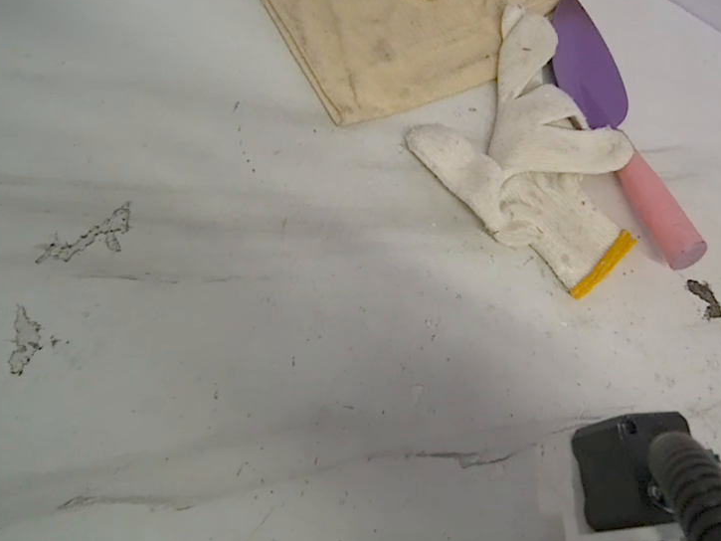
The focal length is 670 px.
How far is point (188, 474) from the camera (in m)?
0.289
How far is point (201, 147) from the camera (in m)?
0.357
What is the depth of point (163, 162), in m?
0.345
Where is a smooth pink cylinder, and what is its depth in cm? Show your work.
Pixel: (682, 247)
Opposite edges: (627, 165), (692, 263)
Apparent size = sqrt((692 - 627)^2 + (263 - 165)^2) = 118 px
Physical size ≈ 7.6 cm
Depth = focal length * physical size / apparent size = 670 * 7.6 / 118 = 43.2 cm
